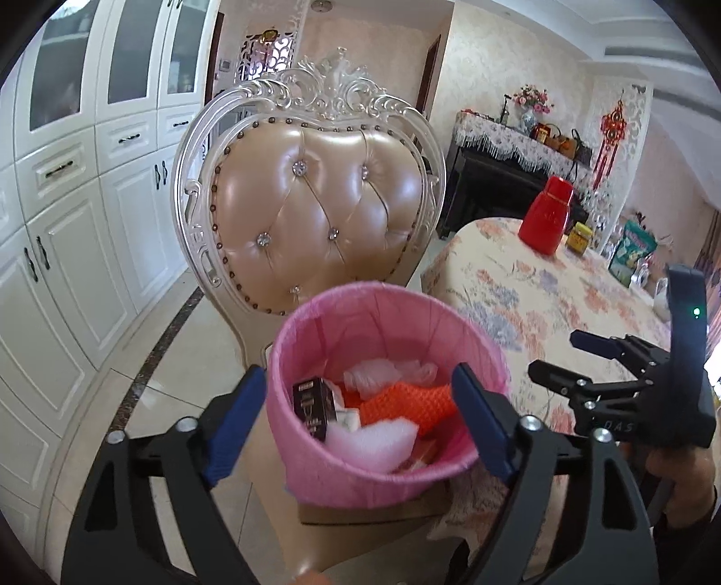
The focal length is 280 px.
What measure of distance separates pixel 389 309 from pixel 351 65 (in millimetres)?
460

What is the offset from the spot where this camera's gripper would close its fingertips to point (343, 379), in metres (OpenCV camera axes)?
(-0.023, 0.086, 0.263)

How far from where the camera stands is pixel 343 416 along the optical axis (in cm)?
32.1

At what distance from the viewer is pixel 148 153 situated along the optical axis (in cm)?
86.2

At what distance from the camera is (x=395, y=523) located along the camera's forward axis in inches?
11.73

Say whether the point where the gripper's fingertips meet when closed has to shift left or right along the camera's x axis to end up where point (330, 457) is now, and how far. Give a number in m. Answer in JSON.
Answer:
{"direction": "left", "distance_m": 0.020}

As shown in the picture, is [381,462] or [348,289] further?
[348,289]

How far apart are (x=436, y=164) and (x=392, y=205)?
5.90 inches

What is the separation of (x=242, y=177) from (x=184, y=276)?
140.1 cm

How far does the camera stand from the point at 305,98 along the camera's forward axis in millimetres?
387

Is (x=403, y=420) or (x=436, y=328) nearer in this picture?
(x=403, y=420)

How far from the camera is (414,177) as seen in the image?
52.7cm

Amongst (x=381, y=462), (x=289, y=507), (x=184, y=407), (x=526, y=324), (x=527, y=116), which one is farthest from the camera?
(x=527, y=116)

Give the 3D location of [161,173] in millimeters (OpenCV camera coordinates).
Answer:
(-966, -603, 1012)

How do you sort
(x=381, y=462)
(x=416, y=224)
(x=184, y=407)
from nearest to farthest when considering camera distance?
(x=381, y=462) < (x=416, y=224) < (x=184, y=407)

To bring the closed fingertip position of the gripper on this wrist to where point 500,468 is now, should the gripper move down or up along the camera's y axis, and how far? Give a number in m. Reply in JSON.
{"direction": "down", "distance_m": 0.021}

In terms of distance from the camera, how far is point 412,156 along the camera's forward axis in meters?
0.51

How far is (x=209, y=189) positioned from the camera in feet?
1.15

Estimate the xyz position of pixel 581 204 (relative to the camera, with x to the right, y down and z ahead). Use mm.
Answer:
(2336, -961, 2112)

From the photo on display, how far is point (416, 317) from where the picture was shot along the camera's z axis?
1.174ft

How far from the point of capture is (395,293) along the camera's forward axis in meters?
0.34

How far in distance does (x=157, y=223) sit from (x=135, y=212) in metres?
0.19

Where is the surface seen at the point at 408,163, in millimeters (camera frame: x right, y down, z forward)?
(100, -268, 508)

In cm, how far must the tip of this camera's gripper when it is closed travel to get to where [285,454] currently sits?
15.0

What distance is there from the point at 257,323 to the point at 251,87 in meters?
0.43

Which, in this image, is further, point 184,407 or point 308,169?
point 184,407

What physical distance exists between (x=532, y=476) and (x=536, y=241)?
2.691 ft
